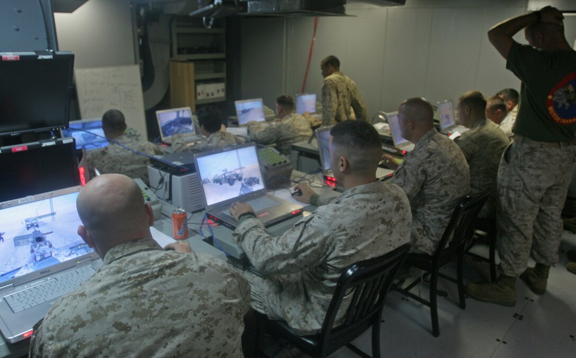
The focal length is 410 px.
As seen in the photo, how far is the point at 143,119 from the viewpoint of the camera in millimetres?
5742

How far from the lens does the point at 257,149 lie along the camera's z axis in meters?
2.59

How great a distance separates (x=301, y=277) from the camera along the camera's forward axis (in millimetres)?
1661

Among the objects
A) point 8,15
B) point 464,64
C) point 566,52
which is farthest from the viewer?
point 464,64

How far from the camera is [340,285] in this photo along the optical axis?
1402 mm

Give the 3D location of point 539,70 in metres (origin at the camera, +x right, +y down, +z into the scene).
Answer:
(1.47, -0.63, 2.38)

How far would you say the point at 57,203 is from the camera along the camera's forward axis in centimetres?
162

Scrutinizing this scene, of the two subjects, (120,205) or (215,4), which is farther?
(215,4)

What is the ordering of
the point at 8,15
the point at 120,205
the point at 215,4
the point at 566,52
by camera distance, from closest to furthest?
the point at 120,205
the point at 8,15
the point at 566,52
the point at 215,4

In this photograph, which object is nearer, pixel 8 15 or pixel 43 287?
pixel 43 287

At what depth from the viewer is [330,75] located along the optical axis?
499cm

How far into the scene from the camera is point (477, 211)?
223 centimetres

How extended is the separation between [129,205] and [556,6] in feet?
16.1

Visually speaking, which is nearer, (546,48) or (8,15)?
(8,15)

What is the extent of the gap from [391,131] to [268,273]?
2.50 meters

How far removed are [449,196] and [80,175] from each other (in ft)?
6.25

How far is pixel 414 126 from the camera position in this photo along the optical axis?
7.81ft

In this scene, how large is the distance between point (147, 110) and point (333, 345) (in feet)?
19.2

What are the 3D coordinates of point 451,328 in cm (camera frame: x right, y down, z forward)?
(97, 88, 240)

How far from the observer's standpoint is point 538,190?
2473 millimetres

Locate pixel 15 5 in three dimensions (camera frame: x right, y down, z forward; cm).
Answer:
(-117, -75, 176)

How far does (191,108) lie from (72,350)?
599 centimetres

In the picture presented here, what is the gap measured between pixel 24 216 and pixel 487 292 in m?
2.62
